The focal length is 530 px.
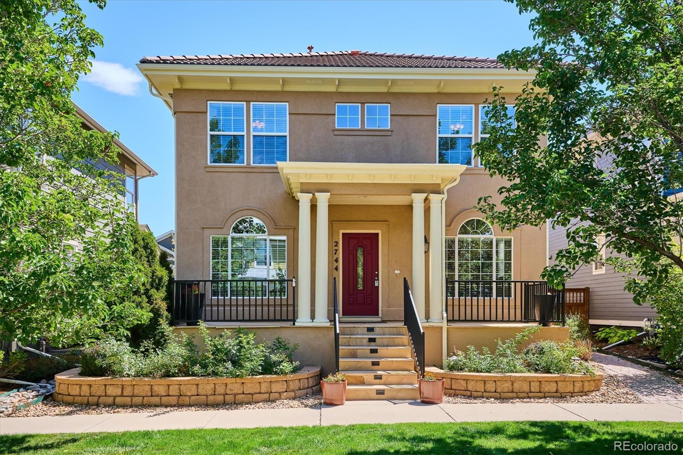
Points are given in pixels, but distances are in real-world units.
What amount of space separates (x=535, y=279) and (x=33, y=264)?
34.8 ft

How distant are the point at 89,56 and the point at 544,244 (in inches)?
402

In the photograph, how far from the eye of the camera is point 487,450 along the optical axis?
6.13m

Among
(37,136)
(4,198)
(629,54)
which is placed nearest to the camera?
(4,198)

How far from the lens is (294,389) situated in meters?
9.18

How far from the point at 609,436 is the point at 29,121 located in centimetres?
874

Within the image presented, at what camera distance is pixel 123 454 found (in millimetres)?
6105

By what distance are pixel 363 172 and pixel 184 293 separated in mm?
4424

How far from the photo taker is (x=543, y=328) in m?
10.9

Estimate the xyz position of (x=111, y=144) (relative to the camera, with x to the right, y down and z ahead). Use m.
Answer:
(-3.40, -1.22, 7.86)

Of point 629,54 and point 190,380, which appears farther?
point 190,380

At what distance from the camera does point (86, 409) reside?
28.2ft

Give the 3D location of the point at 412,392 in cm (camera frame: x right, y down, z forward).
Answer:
(121, 283, 912)

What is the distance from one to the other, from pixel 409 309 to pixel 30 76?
24.2 feet

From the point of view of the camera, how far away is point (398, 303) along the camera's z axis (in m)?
12.6

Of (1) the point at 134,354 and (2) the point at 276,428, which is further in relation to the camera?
(1) the point at 134,354

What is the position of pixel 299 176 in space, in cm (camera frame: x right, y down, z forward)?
(-85, -104, 1073)

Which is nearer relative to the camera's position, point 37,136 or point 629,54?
point 629,54

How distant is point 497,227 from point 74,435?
9.60 m

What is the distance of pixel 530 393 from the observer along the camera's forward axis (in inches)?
359

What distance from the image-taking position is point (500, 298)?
41.0 ft

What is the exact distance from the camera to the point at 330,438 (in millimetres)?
6672

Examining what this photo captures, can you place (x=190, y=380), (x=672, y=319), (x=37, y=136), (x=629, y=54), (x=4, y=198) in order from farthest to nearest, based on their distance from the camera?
(x=672, y=319)
(x=190, y=380)
(x=37, y=136)
(x=629, y=54)
(x=4, y=198)
